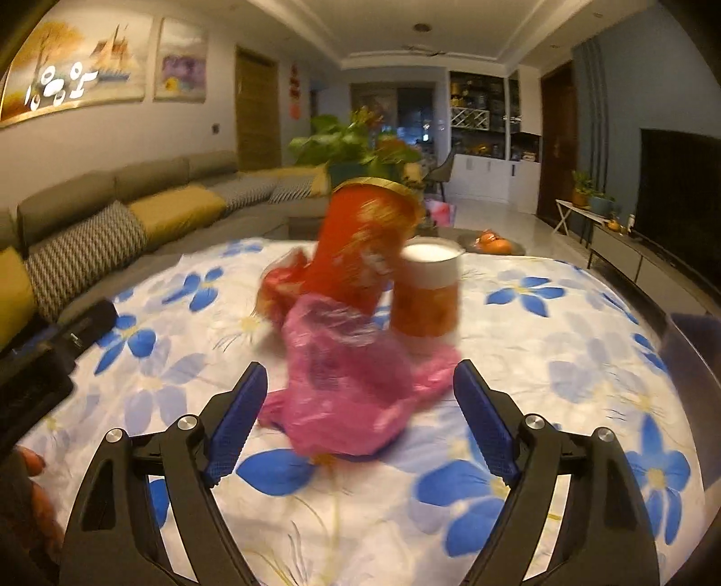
Operator: depth from camera for the white lid located at 431,253
Use centimeters.
Robot: 20 centimeters.
Operator: Camera distance of the crumpled pink plastic bag located at 347,383? Use centimeters.
Robot: 15 centimeters.
Operator: For this image, determine the depth of the point at 276,93. Use centimeters.
Robot: 267 centimeters.
Operator: Please report the distance between the lens and the point at 217,173. Use centimeters.
Robot: 184 centimeters.
Operator: Judging from the image, how far is the crumpled pink plastic bag located at 347,383 from the white lid located at 431,253? Use centimeters.
Robot: 12 centimeters.
